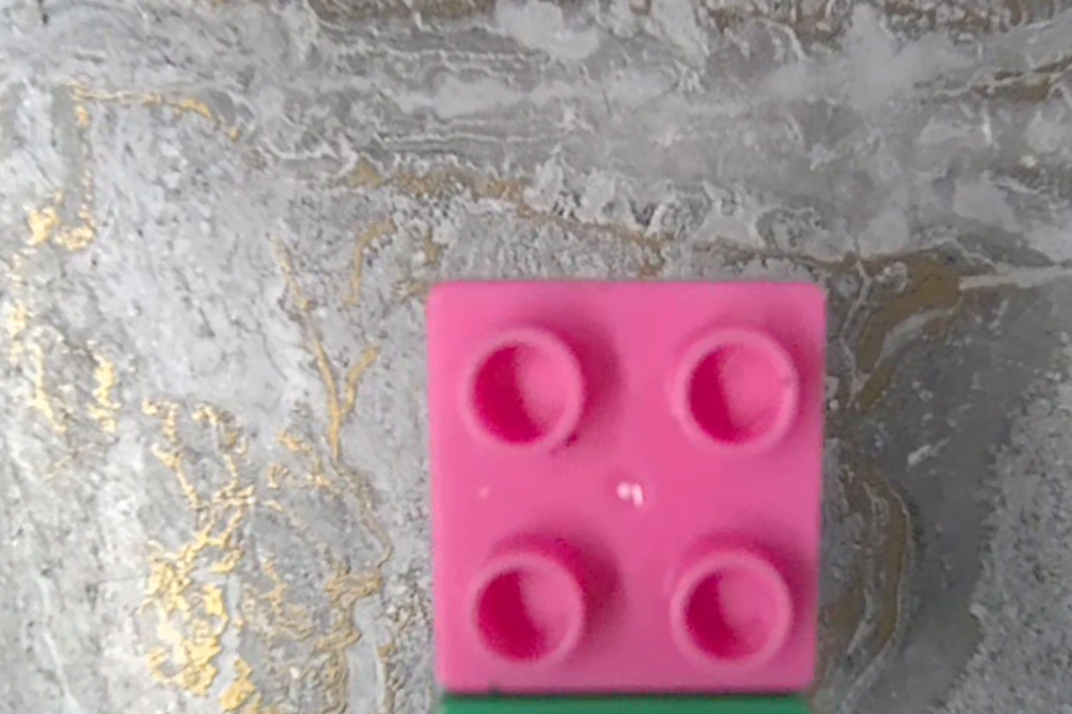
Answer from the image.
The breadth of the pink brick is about three centimetres.
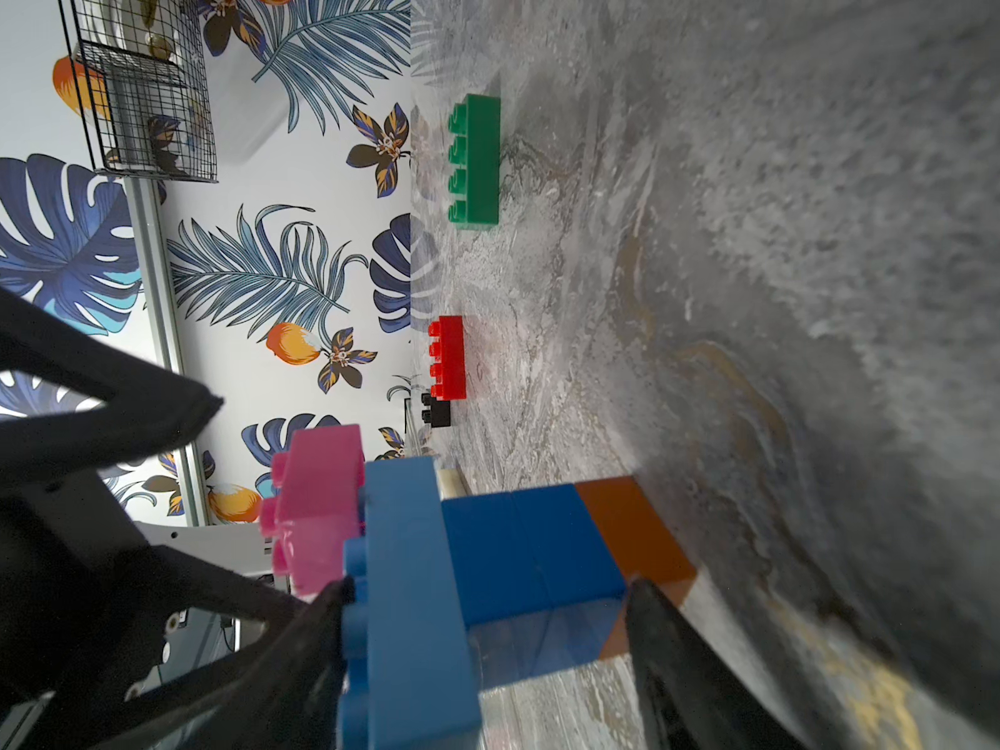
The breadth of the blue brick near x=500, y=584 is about two centimetres.
